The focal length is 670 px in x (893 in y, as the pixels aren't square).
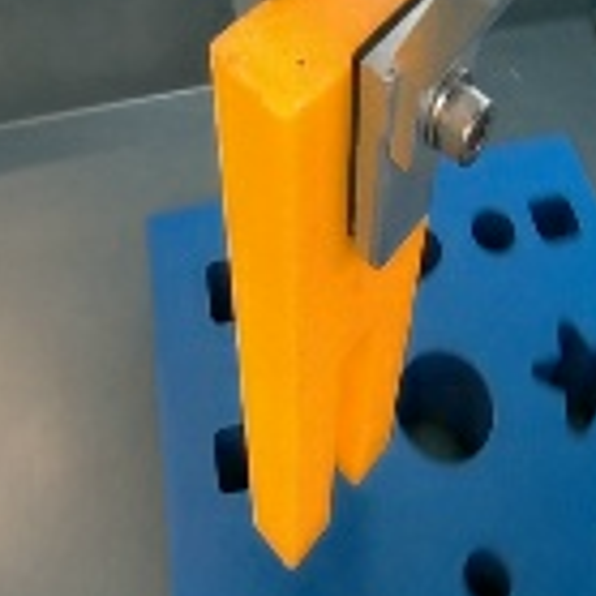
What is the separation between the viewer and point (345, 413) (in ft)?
0.69

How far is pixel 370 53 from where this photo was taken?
115 mm

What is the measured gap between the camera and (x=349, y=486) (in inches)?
10.71

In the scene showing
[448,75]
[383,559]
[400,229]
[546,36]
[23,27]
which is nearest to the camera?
[448,75]

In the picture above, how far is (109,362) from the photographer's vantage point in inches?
14.19

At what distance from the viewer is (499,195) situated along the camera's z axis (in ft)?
1.13

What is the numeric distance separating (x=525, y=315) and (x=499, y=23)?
9.11 inches

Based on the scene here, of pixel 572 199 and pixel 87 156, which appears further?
pixel 87 156

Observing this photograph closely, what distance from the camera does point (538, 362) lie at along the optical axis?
299 millimetres

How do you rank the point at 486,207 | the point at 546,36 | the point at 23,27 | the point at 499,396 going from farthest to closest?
the point at 546,36 > the point at 23,27 > the point at 486,207 > the point at 499,396

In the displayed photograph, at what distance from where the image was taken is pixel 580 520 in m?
0.27

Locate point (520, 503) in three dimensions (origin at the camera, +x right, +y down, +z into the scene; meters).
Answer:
(0.091, 0.063, 0.269)

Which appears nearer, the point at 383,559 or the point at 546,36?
the point at 383,559

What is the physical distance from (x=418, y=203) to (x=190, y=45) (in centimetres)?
33.9

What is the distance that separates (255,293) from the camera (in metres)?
0.15

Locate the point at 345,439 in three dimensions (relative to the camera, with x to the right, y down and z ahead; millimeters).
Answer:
(16, 35, 221)

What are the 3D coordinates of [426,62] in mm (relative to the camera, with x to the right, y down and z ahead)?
(21, -29, 110)

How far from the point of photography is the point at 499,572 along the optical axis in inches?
10.30

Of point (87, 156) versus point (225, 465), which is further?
point (87, 156)

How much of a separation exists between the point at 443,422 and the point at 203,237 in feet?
0.45

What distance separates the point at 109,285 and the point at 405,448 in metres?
0.19

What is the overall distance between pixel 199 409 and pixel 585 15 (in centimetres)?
37.4
